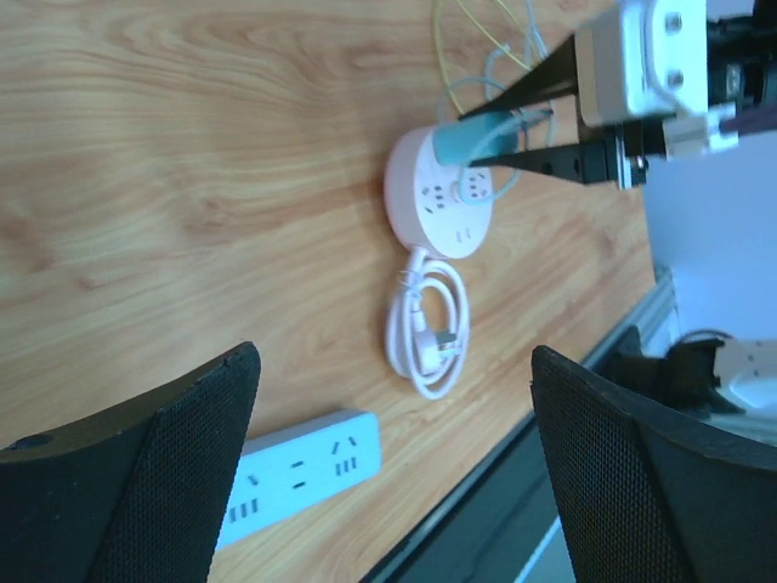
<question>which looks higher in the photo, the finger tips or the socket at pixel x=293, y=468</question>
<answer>In the photo, the finger tips appear higher than the socket at pixel x=293, y=468.</answer>
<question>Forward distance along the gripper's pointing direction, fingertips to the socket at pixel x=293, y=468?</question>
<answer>About 2.0cm.</answer>
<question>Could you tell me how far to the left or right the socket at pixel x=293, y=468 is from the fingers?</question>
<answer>Approximately 5.9cm to the left.</answer>
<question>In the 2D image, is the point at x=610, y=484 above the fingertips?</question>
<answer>No.</answer>
